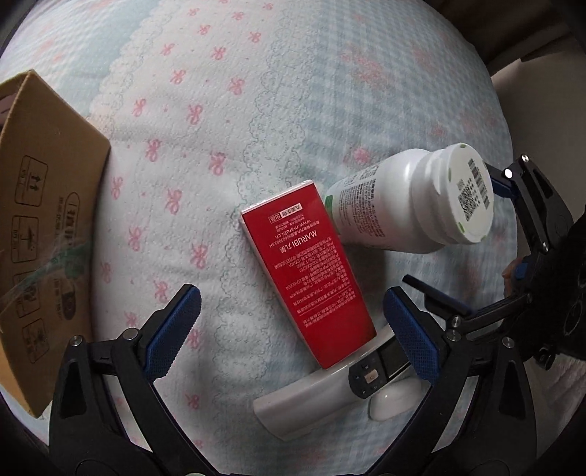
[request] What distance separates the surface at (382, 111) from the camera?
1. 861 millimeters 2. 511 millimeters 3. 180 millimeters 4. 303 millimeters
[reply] 3
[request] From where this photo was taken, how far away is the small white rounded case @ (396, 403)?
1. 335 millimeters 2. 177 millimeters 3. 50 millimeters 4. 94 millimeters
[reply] 2
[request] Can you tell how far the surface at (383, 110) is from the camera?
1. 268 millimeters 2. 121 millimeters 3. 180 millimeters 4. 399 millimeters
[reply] 3
